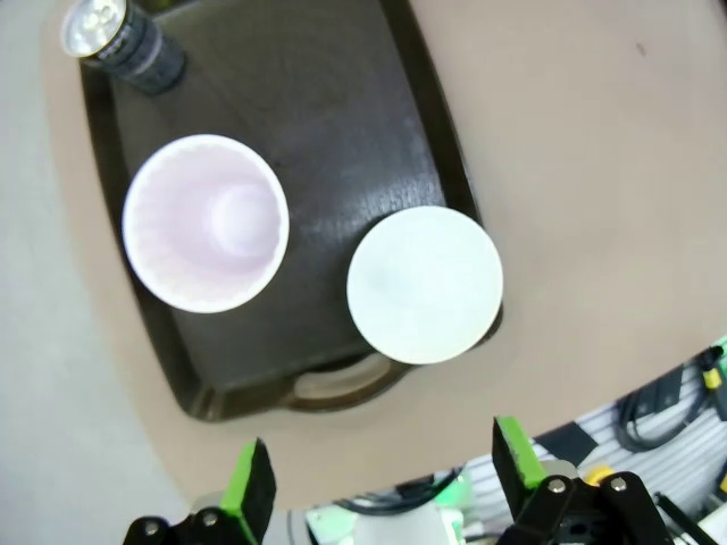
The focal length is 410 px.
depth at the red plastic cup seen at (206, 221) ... 310 mm
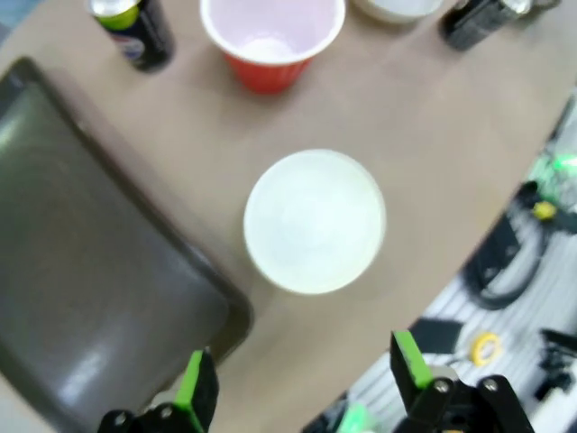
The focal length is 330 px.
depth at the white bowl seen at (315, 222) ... 258 mm
